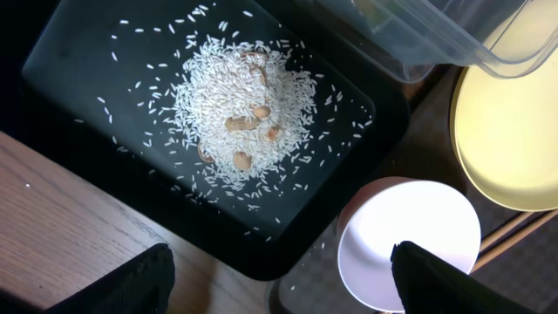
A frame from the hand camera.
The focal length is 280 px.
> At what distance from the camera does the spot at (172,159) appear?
about 0.240 m
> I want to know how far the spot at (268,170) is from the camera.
about 0.249 m
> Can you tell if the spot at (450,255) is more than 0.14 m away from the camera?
yep
